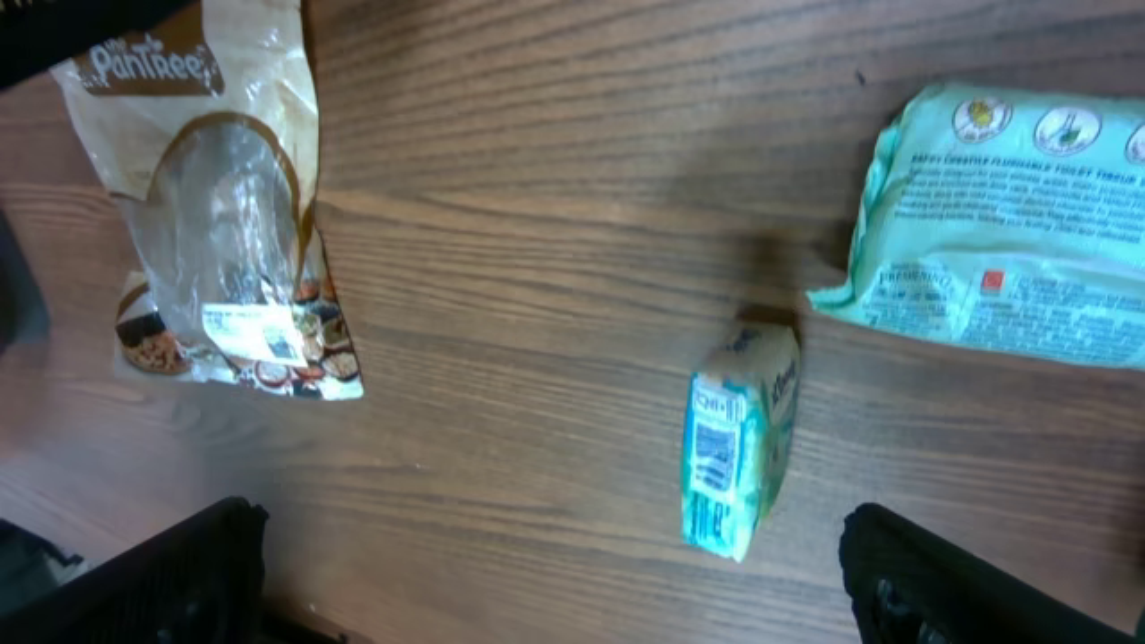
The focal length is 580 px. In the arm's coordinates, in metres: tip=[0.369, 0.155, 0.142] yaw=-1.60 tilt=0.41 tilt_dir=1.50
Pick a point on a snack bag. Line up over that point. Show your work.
Snack bag: at (188, 95)
Where the gripper would land: (725, 267)
Offset right in the image ≈ -0.254 m
Offset up in the image ≈ 0.058 m
Image right, in the arm's axes = (cos(yaw), sin(yaw)) = (cos(-1.60), sin(-1.60)) = (-0.029, -1.000)
Image up, in the arm's axes = (-sin(yaw), cos(yaw)) = (1.000, -0.029)
Move = offset right × image right + offset up × image up = -0.254 × (-0.029, -1.000) + 0.058 × (1.000, -0.029) = (0.065, 0.252) m
New position = tip + move = (0.369, 0.155) + (0.065, 0.252) = (0.434, 0.407) m
Distance to move = √(0.065² + 0.252²) = 0.260 m
Lined up already (within 0.02 m)? 0.260 ≥ 0.02, so no
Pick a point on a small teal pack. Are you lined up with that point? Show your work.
Small teal pack: at (745, 381)
Where the gripper would land: (725, 267)
Offset right in the image ≈ 0.017 m
Offset up in the image ≈ -0.021 m
Image right, in the arm's axes = (cos(yaw), sin(yaw)) = (cos(-1.60), sin(-1.60)) = (-0.029, -1.000)
Image up, in the arm's axes = (-sin(yaw), cos(yaw)) = (1.000, -0.029)
Move = offset right × image right + offset up × image up = 0.017 × (-0.029, -1.000) + (-0.021) × (1.000, -0.029) = (-0.021, -0.016) m
New position = tip + move = (0.369, 0.155) + (-0.021, -0.016) = (0.348, 0.139) m
Distance to move = √((-0.021)² + (-0.016)²) = 0.026 m
Lined up (within 0.02 m)? 0.026 ≥ 0.02, so no
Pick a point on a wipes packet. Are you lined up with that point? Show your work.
Wipes packet: at (995, 267)
Where the gripper would land: (725, 267)
Offset right in the image ≈ 0.077 m
Offset up in the image ≈ 0.019 m
Image right, in the arm's axes = (cos(yaw), sin(yaw)) = (cos(-1.60), sin(-1.60)) = (-0.029, -1.000)
Image up, in the arm's axes = (-sin(yaw), cos(yaw)) = (1.000, -0.029)
Move = offset right × image right + offset up × image up = 0.077 × (-0.029, -1.000) + 0.019 × (1.000, -0.029) = (0.017, -0.078) m
New position = tip + move = (0.369, 0.155) + (0.017, -0.078) = (0.386, 0.077) m
Distance to move = √(0.017² + (-0.078)²) = 0.080 m
Lined up (within 0.02 m)? 0.080 ≥ 0.02, so no
